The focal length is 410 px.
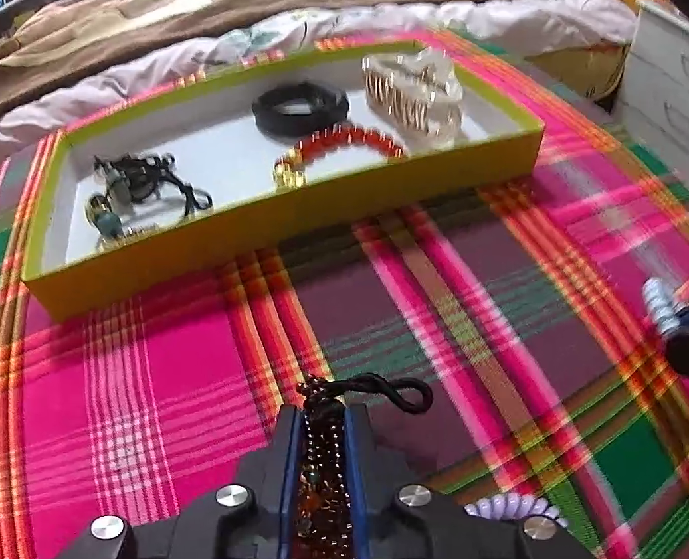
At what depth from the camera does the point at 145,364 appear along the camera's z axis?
0.15m

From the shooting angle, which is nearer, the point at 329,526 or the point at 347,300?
the point at 329,526

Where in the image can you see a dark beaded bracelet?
(321, 483)

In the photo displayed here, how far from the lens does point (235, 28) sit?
598mm

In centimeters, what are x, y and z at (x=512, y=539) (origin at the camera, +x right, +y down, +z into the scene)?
(3.5, 5.1, 6.5)

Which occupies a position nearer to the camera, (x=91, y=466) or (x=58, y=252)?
(x=91, y=466)

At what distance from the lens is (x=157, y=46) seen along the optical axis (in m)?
0.56

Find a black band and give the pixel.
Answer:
[301, 108]

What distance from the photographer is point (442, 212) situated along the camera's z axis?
205 mm

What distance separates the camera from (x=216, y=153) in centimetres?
24.2

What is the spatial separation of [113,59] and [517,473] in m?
0.75

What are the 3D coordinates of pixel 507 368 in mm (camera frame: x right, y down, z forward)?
(65, 34, 150)

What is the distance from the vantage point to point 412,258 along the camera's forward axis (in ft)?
0.61

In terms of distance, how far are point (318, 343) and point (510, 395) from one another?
78mm

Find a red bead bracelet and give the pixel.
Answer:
(341,137)

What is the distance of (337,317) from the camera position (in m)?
0.17

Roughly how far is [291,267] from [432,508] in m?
0.13

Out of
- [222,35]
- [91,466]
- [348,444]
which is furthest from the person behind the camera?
[222,35]

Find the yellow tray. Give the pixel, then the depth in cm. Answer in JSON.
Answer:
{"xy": [278, 231], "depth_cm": 18.5}

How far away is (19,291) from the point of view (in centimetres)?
18.2

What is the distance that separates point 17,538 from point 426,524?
165 mm
